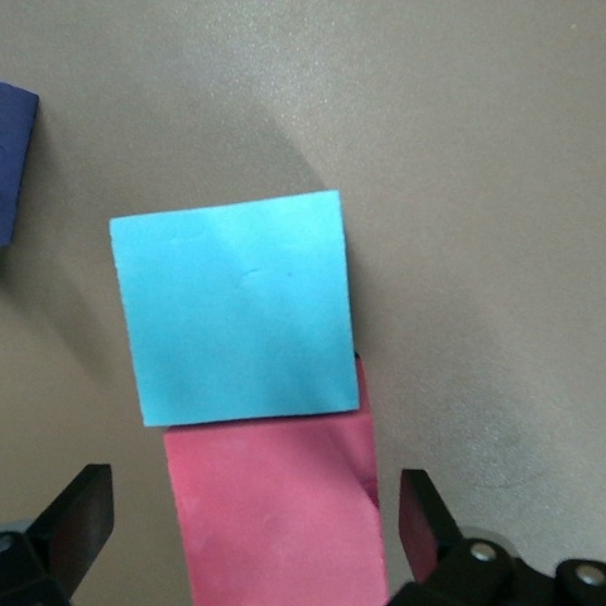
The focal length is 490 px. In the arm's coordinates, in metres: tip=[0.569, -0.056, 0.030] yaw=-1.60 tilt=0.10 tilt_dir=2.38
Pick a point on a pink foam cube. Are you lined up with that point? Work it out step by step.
Pink foam cube: at (274, 513)
Going straight down, the gripper lands at: (257, 493)
Gap right in the image ~ 0.008 m
Gap up in the image ~ 0.006 m, ignoring height (the point only appears below the landing spot because of the viewpoint)
Image right, in the arm's axes = (cos(yaw), sin(yaw)) = (cos(-1.60), sin(-1.60)) = (-0.029, -1.000)
Image up, in the arm's axes = (-sin(yaw), cos(yaw)) = (1.000, -0.029)
Move = gap right * image right + gap up * image up = 0.008 * (-0.029, -1.000) + 0.006 * (1.000, -0.029) = (0.006, -0.008) m
Goal = tip + move = (0.569, -0.056) + (0.006, -0.008) = (0.575, -0.064) m
Length of the move = sqrt(0.006**2 + (-0.008)**2) = 0.010 m
Lined up (within 0.02 m)? 0.010 < 0.02, so yes
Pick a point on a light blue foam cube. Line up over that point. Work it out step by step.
Light blue foam cube: at (234, 311)
Going straight down, the gripper lands at: (257, 493)
Gap right in the image ~ -0.001 m
Gap up in the image ~ 0.066 m
Image right, in the arm's axes = (cos(yaw), sin(yaw)) = (cos(-1.60), sin(-1.60)) = (-0.029, -1.000)
Image up, in the arm's axes = (-sin(yaw), cos(yaw)) = (1.000, -0.029)
Move = gap right * image right + gap up * image up = -0.001 * (-0.029, -1.000) + 0.066 * (1.000, -0.029) = (0.066, -0.001) m
Goal = tip + move = (0.569, -0.056) + (0.066, -0.001) = (0.635, -0.057) m
Length of the move = sqrt(0.066**2 + (-0.001)**2) = 0.066 m
Lined up to begin with (within 0.02 m)? 0.066 >= 0.02, so no
